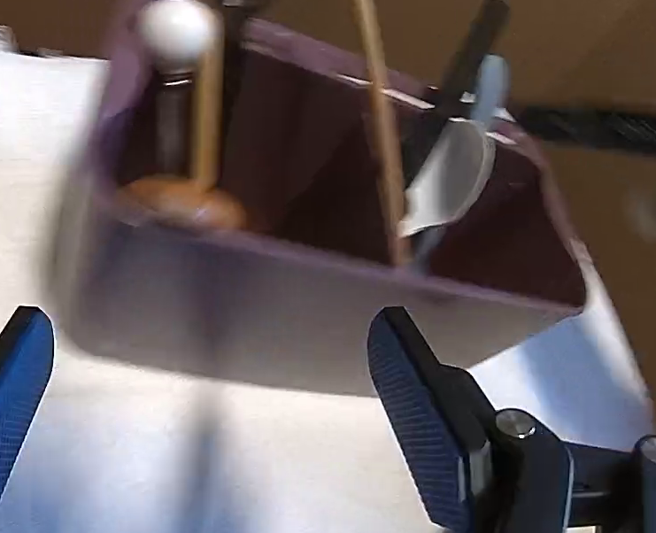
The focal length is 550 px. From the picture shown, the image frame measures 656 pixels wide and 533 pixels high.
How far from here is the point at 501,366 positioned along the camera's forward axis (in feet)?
1.046

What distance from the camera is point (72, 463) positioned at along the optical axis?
6.85 inches

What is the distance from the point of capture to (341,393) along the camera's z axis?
0.247 m

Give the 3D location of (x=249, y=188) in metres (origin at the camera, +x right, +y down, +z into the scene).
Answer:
(-0.034, -0.034, 0.234)

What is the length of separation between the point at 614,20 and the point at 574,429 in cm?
71.5

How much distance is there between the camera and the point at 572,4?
0.721 metres

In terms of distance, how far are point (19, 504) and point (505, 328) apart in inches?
7.19

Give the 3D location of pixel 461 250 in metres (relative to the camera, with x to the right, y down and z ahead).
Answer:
(0.067, -0.007, 0.269)

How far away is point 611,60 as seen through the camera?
2.544ft

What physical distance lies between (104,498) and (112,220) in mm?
115

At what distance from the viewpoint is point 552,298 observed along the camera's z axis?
219 mm

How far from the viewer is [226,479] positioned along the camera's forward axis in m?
0.204

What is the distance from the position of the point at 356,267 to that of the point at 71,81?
19.2 cm

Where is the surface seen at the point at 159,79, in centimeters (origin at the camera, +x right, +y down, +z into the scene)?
(-4.8, -5.4, 14.6)

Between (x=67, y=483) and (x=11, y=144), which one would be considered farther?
(x=11, y=144)

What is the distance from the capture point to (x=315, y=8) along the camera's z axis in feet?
2.328

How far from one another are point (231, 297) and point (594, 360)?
0.334 m

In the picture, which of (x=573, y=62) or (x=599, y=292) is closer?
(x=599, y=292)

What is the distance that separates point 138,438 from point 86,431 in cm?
2.0

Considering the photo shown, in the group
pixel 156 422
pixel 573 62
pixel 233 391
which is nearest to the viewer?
pixel 156 422

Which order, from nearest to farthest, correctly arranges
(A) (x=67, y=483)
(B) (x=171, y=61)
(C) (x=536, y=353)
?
(B) (x=171, y=61)
(A) (x=67, y=483)
(C) (x=536, y=353)

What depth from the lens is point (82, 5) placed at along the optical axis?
66.1 centimetres

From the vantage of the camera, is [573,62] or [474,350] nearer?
[474,350]
